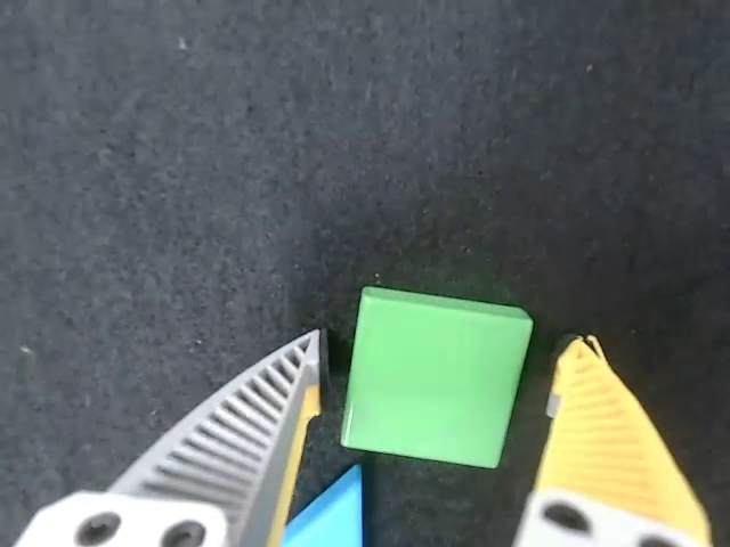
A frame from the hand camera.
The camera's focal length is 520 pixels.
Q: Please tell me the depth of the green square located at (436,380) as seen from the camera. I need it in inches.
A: Roughly 4.6 in
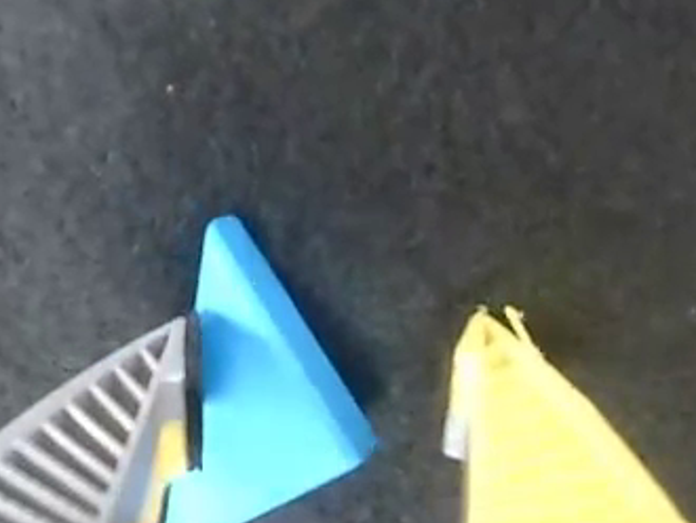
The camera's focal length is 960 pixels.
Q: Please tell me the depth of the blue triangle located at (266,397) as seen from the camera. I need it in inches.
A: Roughly 4.4 in
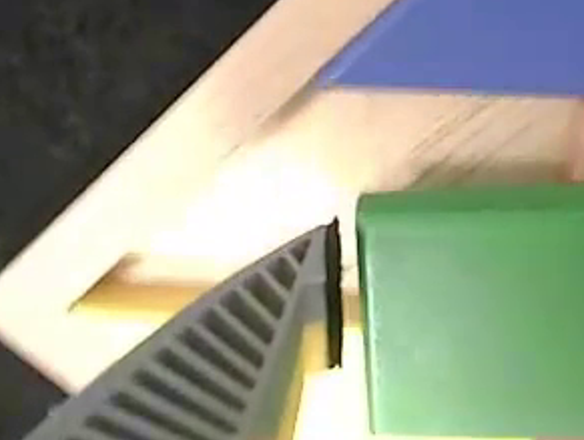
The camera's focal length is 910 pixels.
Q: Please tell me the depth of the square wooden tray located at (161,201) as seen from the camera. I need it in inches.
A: Roughly 5.1 in
